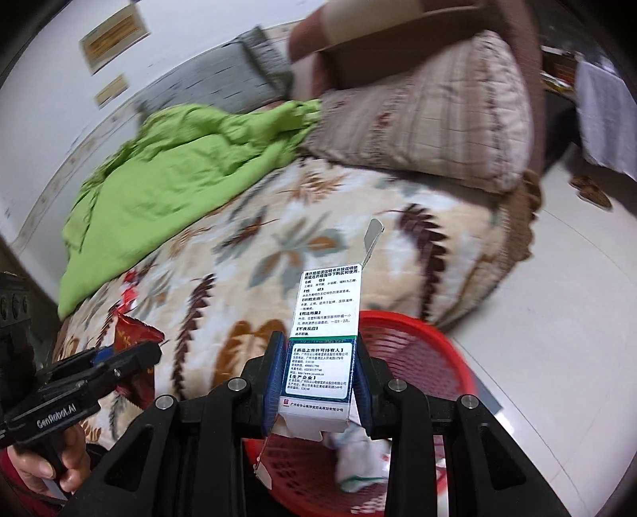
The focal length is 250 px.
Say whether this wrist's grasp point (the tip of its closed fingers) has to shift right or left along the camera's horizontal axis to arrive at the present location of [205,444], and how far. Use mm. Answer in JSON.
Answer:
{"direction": "left", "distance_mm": 31}

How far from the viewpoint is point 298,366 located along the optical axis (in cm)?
10.2

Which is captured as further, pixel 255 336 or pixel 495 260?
pixel 495 260

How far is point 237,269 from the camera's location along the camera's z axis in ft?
1.289

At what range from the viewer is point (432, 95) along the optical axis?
1.001 feet

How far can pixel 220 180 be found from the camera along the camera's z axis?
0.710 meters

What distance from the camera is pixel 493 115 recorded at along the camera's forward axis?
0.707 ft

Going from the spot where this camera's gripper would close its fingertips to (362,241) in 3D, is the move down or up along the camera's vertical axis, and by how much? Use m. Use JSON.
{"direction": "up", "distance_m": 0.083}

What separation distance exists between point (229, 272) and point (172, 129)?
0.710 meters

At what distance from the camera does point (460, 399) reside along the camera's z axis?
0.222ft

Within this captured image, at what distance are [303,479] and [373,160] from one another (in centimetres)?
53.0

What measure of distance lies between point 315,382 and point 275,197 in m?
0.508

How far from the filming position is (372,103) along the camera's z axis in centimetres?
48.2

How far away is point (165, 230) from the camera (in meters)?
0.646

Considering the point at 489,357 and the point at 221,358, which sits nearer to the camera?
the point at 221,358

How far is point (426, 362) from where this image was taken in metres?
0.214

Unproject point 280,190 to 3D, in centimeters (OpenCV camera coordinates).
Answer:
(-8.0, -20.1, 55.4)

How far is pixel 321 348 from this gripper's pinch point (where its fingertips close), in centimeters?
2.6

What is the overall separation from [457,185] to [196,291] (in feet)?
1.586

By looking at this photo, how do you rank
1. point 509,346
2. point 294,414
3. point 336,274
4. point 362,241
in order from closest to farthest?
point 294,414, point 336,274, point 362,241, point 509,346

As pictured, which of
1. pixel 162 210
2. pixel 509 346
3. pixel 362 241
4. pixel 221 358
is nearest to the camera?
pixel 221 358

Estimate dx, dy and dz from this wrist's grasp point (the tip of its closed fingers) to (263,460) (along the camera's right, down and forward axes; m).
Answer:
(-0.048, 0.136, 0.046)

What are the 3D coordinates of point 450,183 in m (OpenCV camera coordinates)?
(0.226, -0.152, 0.342)

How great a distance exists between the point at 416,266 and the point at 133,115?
1.236 metres

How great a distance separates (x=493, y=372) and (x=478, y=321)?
0.165 metres

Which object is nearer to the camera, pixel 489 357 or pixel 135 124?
pixel 489 357

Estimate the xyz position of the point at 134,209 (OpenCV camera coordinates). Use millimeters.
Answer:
(-629, -229, 663)
